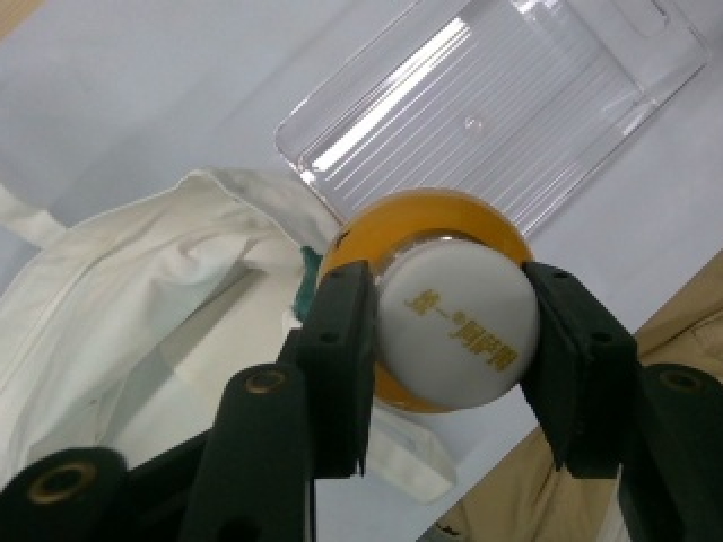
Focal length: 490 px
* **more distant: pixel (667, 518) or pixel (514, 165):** Pixel (514, 165)
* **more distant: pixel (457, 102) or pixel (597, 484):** Pixel (597, 484)
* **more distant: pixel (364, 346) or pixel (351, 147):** Pixel (351, 147)
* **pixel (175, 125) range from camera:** 383 millimeters
